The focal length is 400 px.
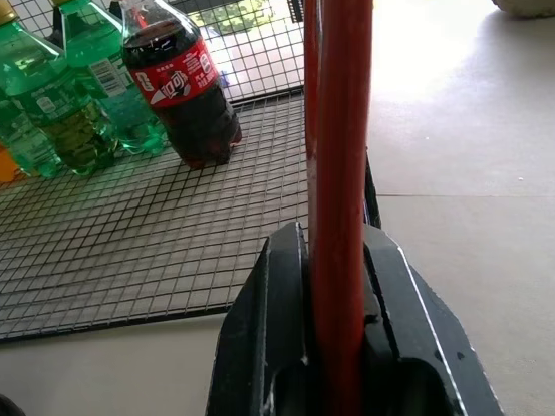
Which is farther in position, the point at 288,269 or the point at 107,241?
the point at 107,241

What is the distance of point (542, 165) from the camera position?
0.230 metres

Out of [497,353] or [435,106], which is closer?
[497,353]

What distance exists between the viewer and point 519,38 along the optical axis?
35.5 cm

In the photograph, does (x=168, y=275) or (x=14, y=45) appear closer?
(x=168, y=275)

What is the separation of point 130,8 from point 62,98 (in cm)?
11.5

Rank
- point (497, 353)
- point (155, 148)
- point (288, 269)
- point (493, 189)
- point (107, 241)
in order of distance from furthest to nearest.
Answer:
point (155, 148)
point (107, 241)
point (493, 189)
point (497, 353)
point (288, 269)

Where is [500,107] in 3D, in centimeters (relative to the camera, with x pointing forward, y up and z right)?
(28.4, 7.3, 16.3)

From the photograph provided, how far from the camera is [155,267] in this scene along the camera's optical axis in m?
0.257

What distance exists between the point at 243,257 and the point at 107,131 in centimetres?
21.4

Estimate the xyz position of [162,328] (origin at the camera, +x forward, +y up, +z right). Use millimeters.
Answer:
(219, -66, -63)

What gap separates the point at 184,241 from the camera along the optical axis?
0.271m

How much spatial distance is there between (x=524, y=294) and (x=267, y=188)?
172 millimetres

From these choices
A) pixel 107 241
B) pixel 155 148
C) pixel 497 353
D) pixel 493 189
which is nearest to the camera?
pixel 497 353

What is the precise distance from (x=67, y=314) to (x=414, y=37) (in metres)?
0.418

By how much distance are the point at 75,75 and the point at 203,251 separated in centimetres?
20.1

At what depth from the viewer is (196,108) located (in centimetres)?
29.3

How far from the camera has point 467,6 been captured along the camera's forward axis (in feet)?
1.483

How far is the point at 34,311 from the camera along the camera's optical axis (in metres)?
0.259

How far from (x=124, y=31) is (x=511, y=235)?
0.280 metres

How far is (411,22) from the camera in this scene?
0.463 metres

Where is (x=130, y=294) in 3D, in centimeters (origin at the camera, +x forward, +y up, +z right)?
(24.5, -5.3, -9.0)

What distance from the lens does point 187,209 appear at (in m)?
0.300
